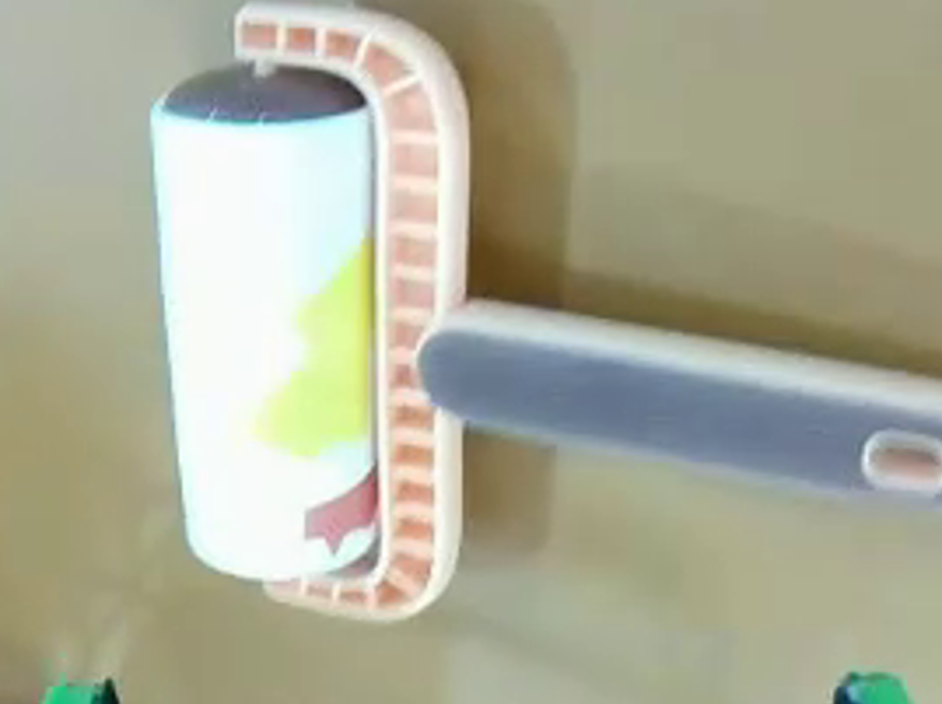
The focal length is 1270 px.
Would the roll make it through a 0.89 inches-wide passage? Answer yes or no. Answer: no
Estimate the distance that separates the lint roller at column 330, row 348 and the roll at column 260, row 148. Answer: 1.8 inches
